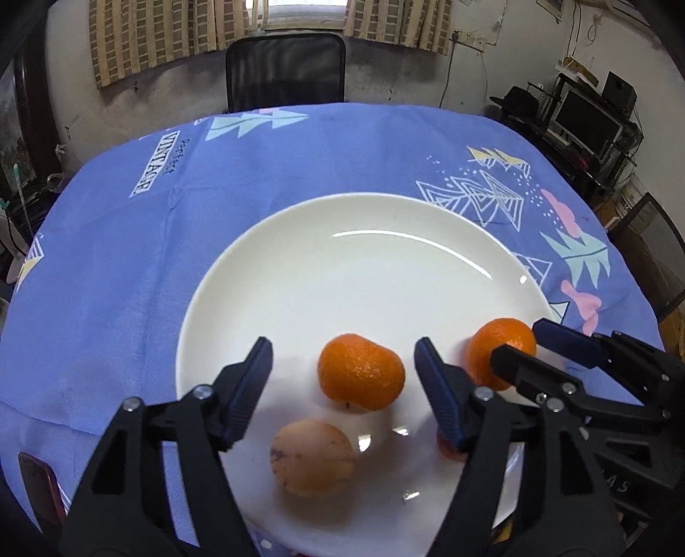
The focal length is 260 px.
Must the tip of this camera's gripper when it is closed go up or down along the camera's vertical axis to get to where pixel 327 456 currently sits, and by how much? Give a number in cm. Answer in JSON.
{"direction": "down", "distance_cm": 4.6}

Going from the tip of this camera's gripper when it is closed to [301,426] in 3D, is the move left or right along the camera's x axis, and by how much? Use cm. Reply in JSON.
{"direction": "left", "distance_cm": 1.9}

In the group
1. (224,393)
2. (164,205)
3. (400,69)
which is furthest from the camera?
(400,69)

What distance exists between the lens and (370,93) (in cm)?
104.5

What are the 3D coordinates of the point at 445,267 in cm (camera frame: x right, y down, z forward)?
(8.4, -0.4, 20.2)

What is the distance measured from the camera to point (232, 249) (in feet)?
0.55

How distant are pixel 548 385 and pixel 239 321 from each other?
0.577 feet

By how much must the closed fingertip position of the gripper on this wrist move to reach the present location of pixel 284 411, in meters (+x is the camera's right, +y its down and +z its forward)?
(-0.034, 0.047, 0.005)

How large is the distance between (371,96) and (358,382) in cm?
131.0

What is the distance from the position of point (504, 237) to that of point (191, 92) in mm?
1236

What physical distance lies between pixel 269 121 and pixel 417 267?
0.31 m

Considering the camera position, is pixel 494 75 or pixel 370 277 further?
pixel 494 75

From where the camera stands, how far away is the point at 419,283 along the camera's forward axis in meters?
0.20

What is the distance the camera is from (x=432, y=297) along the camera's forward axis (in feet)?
0.62

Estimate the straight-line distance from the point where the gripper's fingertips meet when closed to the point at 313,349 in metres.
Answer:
0.04

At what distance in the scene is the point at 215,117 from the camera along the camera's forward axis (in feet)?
1.16

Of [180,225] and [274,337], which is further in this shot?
[180,225]

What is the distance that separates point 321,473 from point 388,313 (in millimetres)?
115

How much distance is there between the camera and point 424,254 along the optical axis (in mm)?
207

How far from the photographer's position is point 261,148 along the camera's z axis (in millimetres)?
296

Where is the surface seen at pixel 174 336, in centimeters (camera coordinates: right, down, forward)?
(-12.0, 4.6, 15.6)

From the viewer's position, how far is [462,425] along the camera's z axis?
0.06 meters

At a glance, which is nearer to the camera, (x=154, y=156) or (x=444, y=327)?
(x=444, y=327)

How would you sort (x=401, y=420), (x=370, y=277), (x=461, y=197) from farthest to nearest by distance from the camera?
(x=461, y=197) → (x=370, y=277) → (x=401, y=420)

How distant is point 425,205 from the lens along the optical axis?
0.688 feet

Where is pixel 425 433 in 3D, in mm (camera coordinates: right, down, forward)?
(50, 97, 131)

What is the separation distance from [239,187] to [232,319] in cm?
15.9
